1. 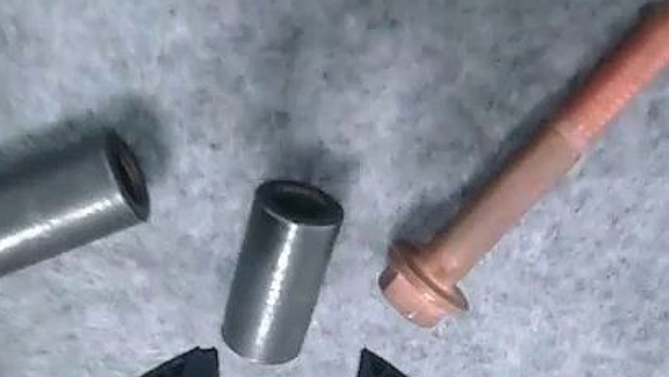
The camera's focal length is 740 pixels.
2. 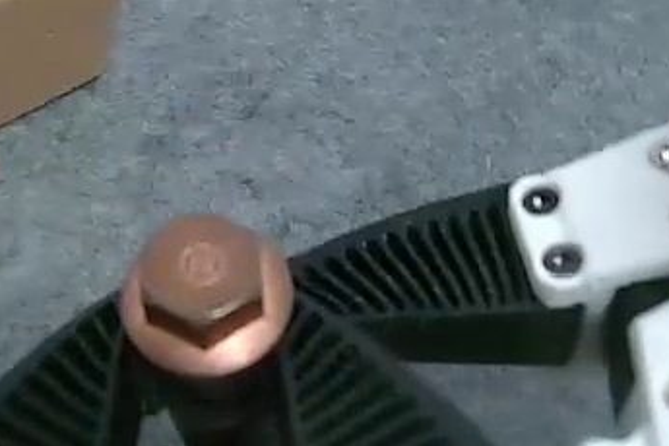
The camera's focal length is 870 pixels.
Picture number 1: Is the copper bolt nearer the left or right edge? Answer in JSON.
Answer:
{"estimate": "right"}
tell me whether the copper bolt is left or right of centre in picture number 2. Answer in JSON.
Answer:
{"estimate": "left"}
